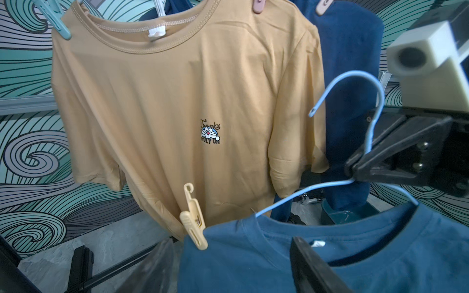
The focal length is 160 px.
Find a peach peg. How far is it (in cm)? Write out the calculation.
Pixel: (194, 220)
Endpoints: (180, 221), (202, 214)
Size in the image = √((202 - 180)² + (221 - 214)²) = 23 px
Real size ≈ 2.9 cm
Depth = focal length · real size / size in the image = 160 · 2.9 / 23 = 20.2 cm
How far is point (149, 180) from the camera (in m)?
0.35
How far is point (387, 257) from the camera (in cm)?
18.3
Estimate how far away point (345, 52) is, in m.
0.23
